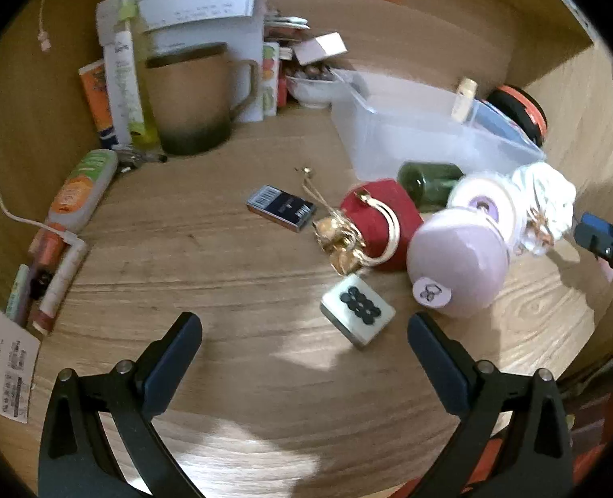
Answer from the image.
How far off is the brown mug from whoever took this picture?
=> Approximately 188 millimetres.
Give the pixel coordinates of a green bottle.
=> (430, 181)
